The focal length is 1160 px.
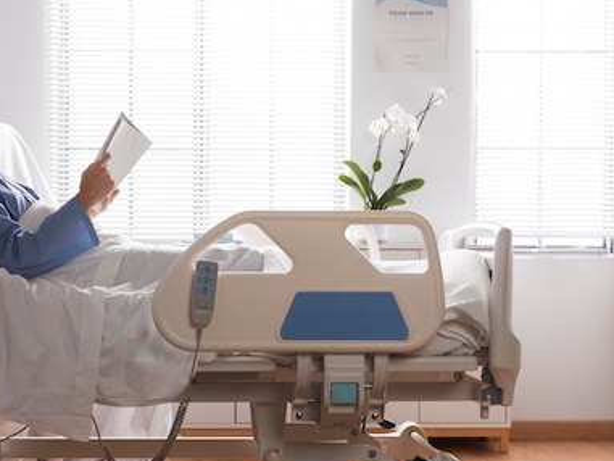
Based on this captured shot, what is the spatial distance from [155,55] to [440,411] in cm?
174

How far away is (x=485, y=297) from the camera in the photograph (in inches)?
101

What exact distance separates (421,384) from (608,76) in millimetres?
2468

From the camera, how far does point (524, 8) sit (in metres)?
4.66

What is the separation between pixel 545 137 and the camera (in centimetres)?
466

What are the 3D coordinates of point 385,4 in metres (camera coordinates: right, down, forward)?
(0.30, -0.86, 4.48)

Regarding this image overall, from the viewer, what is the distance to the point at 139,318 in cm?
247

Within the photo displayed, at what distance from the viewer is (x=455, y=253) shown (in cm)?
283

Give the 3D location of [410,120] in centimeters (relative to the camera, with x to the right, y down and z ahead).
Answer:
(37, -39, 420)

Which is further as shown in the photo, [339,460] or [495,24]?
[495,24]

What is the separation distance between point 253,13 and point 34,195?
1.60 meters

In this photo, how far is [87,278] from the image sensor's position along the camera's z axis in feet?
9.05

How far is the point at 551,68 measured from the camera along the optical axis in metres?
4.67

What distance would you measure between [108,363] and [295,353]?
0.40 meters

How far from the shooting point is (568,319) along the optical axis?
453 cm

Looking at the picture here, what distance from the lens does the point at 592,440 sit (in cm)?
445

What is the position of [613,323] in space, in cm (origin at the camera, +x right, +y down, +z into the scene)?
(117, 36, 455)

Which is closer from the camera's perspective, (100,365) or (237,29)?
(100,365)

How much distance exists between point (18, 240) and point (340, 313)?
788mm

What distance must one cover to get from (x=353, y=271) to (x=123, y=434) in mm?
1109

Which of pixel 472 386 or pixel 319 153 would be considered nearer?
pixel 472 386
